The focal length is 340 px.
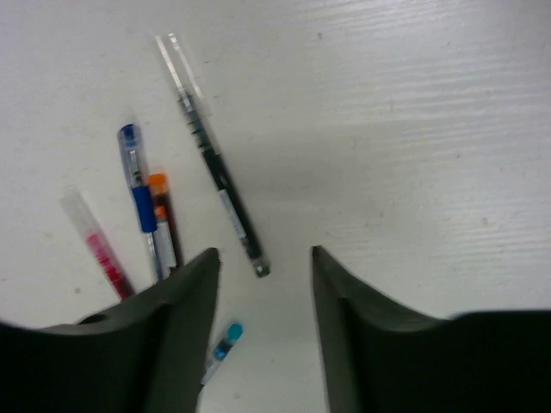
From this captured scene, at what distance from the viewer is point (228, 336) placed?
0.23m

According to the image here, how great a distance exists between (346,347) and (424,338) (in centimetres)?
3.7

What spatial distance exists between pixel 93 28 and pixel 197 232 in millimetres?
124

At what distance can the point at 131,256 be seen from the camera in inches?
8.99

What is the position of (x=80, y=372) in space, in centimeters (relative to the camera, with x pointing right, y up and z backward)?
(-3.0, -2.5, -5.1)

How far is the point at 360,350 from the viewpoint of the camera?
6.3 cm

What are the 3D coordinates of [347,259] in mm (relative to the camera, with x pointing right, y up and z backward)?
(40, -29, -193)

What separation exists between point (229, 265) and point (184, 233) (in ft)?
0.11

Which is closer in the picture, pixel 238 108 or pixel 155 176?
pixel 238 108

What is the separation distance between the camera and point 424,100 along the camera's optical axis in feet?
0.51

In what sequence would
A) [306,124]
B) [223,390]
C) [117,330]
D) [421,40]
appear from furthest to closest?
[223,390] > [306,124] > [421,40] > [117,330]

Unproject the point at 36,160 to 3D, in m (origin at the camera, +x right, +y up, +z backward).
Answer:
(-0.155, 0.031, -0.217)

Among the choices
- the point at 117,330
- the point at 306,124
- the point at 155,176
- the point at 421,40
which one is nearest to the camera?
the point at 117,330

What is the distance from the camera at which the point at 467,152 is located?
0.16 m

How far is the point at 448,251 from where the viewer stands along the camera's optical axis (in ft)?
0.59

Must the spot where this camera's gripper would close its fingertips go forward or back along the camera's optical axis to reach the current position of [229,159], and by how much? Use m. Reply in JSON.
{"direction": "forward", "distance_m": 0.038}

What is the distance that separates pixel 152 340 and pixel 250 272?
5.57 inches

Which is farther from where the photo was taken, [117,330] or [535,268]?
[535,268]

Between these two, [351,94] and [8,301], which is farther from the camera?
[8,301]

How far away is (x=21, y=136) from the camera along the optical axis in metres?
0.21

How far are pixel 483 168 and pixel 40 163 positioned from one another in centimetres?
25.8

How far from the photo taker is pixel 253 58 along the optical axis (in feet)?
0.55

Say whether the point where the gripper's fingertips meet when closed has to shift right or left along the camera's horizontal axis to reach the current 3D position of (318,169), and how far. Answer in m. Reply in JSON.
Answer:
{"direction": "right", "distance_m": 0.027}

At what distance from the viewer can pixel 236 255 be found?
0.685 ft

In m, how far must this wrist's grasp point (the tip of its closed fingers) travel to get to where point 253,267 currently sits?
0.06

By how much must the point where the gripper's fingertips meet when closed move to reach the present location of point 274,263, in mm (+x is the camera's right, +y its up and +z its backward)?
(3, -14, -56)

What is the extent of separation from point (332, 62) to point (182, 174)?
0.334ft
